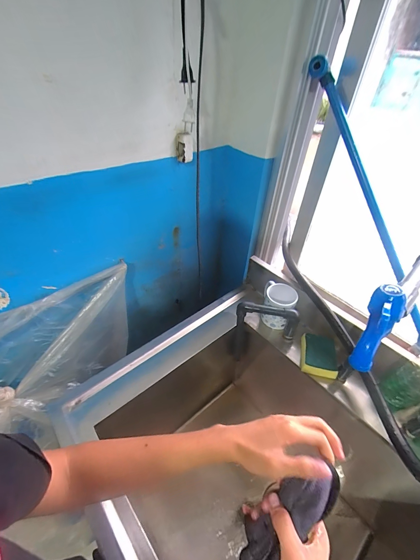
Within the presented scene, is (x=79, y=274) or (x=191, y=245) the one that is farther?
(x=191, y=245)

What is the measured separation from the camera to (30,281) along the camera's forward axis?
0.553m

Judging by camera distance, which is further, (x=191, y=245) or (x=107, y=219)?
(x=191, y=245)

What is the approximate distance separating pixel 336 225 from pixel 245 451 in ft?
2.068

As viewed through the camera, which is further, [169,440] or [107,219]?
[107,219]

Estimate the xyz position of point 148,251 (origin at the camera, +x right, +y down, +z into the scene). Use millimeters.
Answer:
(-162, -73, 685)

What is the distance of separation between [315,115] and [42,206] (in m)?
0.626

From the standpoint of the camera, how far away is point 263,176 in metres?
0.646

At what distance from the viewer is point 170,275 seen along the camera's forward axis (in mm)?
770

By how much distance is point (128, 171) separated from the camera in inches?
20.03

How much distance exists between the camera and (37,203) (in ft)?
1.485

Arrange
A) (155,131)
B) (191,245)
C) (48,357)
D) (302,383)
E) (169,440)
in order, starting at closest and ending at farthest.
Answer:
(169,440) → (155,131) → (48,357) → (191,245) → (302,383)

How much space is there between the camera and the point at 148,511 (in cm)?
67.5

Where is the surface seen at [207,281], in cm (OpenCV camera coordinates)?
(-0.9, 0.5, 85.1)

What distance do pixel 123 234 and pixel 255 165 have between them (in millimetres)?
357

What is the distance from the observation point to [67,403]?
1.745 ft

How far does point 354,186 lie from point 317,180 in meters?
0.096

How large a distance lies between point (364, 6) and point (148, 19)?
0.418 metres

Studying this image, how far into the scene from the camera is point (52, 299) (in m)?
0.560

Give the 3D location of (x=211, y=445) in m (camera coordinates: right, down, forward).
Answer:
(0.001, 0.219, 0.346)

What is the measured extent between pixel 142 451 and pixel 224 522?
0.490 metres

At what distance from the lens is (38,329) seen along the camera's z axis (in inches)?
24.19

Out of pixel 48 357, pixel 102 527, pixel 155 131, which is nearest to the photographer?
pixel 102 527
